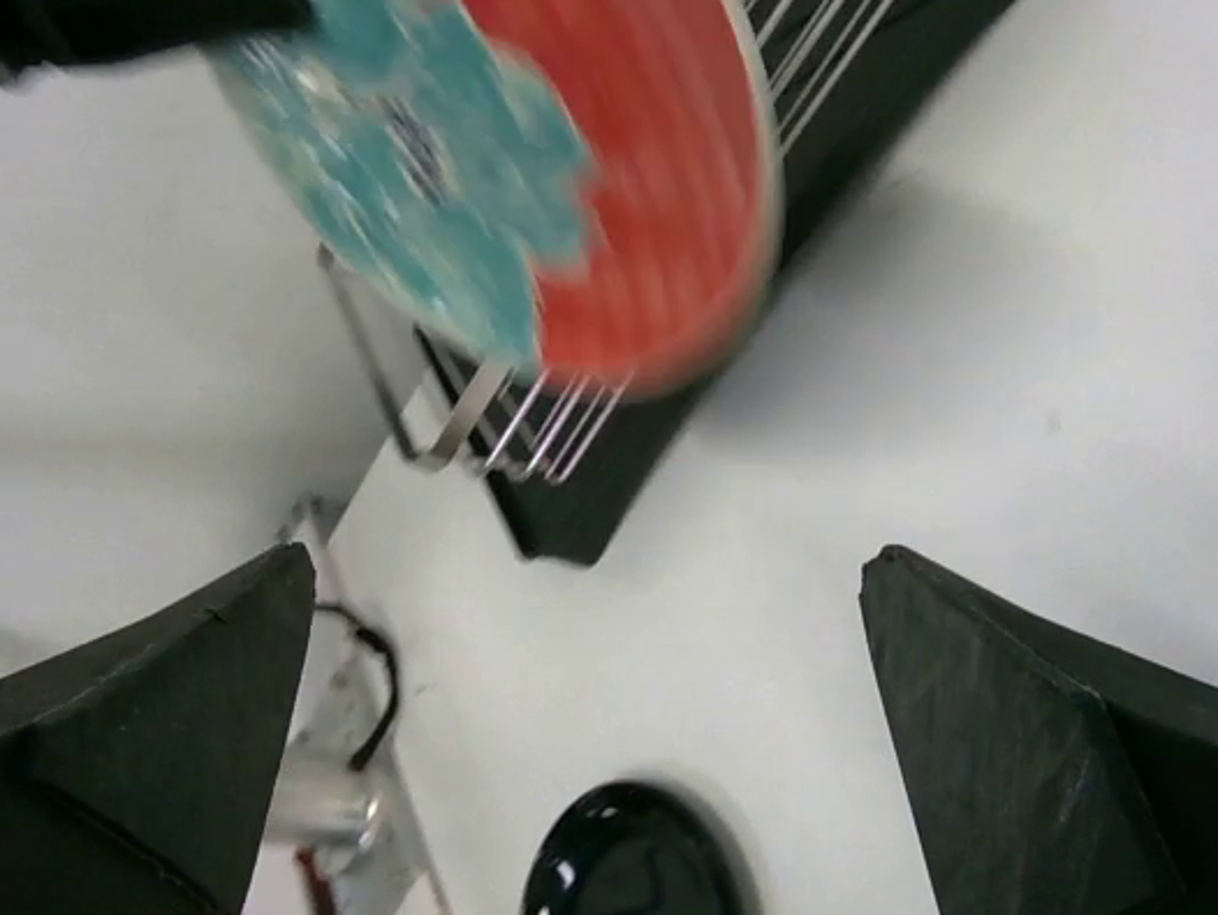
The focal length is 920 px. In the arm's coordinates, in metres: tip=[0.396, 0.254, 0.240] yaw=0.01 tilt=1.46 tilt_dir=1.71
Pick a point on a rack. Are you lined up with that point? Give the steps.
Rack: at (867, 28)
Going straight down, the gripper lands at: (1149, 763)
Gap right in the picture: about -0.010 m
Gap up in the picture: about 0.337 m
Picture right, in the arm's axes = (cos(yaw), sin(yaw)) = (cos(0.01), sin(0.01)) = (1.000, 0.010)
Picture up, in the arm's axes = (-sin(yaw), cos(yaw)) = (-0.010, 1.000)
Move = gap right * picture right + gap up * picture up = -0.010 * (1.000, 0.010) + 0.337 * (-0.010, 1.000) = (-0.013, 0.337) m
Goal = tip + move = (0.396, 0.254) + (-0.013, 0.337) = (0.383, 0.591) m
Length of the move = sqrt((-0.013)^2 + 0.337^2) = 0.337 m
Lined up (within 0.02 m)? 0.337 >= 0.02, so no
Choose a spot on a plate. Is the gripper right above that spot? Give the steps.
Plate: at (545, 98)
Going straight down, the gripper lands at: (1149, 763)
Gap right in the picture: about -0.040 m
Gap up in the picture: about 0.167 m
Picture right, in the arm's axes = (cos(yaw), sin(yaw)) = (cos(0.01), sin(0.01)) = (1.000, 0.010)
Picture up, in the arm's axes = (-sin(yaw), cos(yaw)) = (-0.010, 1.000)
Move = gap right * picture right + gap up * picture up = -0.040 * (1.000, 0.010) + 0.167 * (-0.010, 1.000) = (-0.042, 0.167) m
Goal = tip + move = (0.396, 0.254) + (-0.042, 0.167) = (0.354, 0.421) m
Length of the move = sqrt((-0.042)^2 + 0.167^2) = 0.172 m
Lined up (within 0.02 m)? 0.172 >= 0.02, so no
